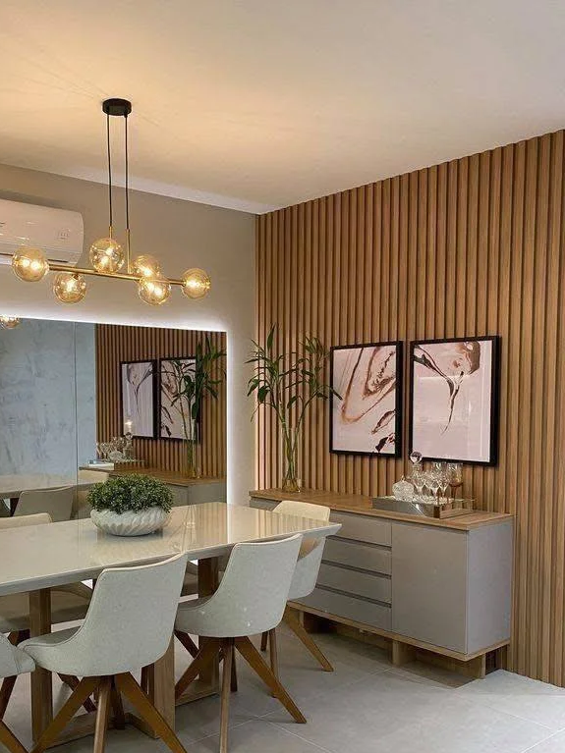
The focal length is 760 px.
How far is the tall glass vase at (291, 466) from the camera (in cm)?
501.6
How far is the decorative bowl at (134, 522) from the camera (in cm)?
338.7
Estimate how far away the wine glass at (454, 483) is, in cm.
416.2
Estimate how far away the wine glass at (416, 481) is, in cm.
414.1
